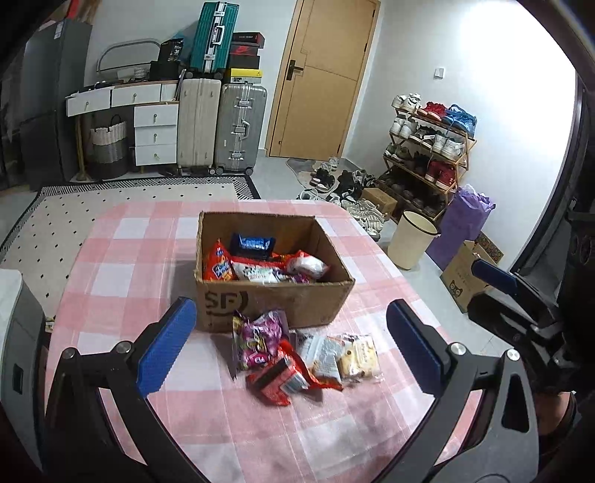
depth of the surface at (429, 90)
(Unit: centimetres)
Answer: 172.5 centimetres
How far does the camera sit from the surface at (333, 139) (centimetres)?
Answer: 308.0 centimetres
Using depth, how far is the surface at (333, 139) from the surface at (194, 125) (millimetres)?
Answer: 1982 millimetres
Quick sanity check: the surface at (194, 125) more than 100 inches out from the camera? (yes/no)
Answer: no
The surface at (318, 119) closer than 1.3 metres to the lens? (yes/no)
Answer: no
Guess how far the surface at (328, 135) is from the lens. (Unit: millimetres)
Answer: 3011 millimetres
